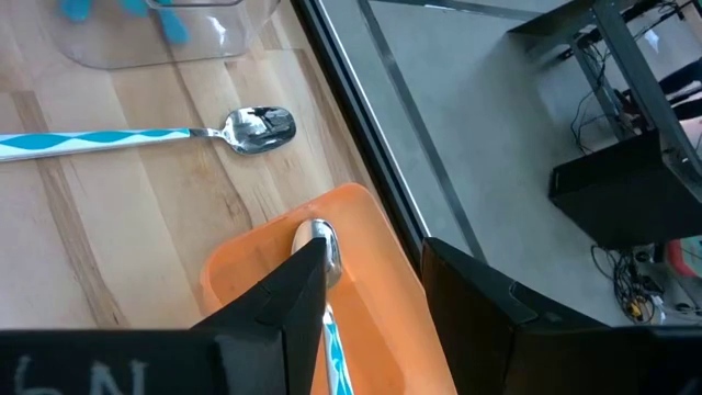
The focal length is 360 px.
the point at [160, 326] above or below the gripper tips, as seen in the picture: below
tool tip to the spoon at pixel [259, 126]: 20.2 centimetres
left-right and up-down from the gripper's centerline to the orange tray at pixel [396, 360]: right: 2.9 centimetres, down: 17.7 centimetres
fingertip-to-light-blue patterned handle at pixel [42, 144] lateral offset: left: 19.5 centimetres
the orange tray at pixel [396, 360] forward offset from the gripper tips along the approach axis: 13.2 centimetres
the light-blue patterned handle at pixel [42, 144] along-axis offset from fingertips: 11.3 centimetres
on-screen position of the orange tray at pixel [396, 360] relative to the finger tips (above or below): below
